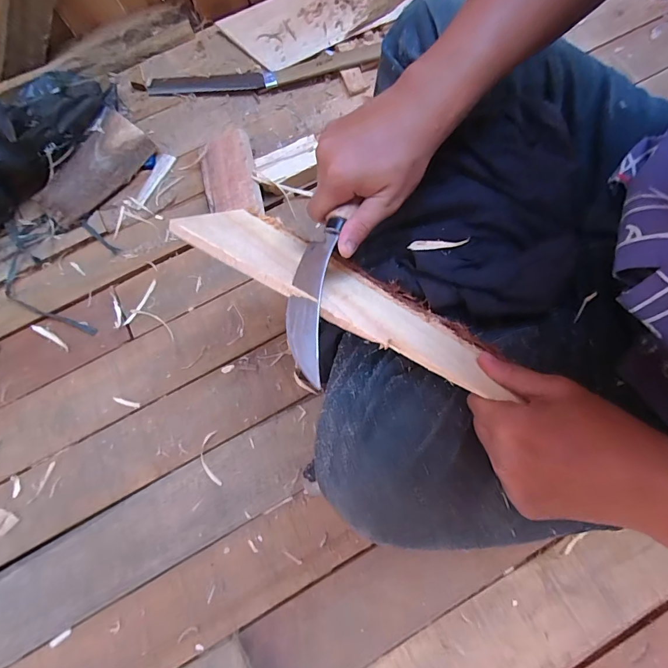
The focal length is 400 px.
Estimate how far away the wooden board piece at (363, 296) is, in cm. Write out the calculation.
Opposite edges: (189, 216), (516, 399)
True size ≈ 30.0 cm
Size in pixels = √((516 - 189)² + (399 - 216)²) = 375 px
Distance = focal length × true size / size in pixels = 400 × 30.0 / 375 = 32.0 cm
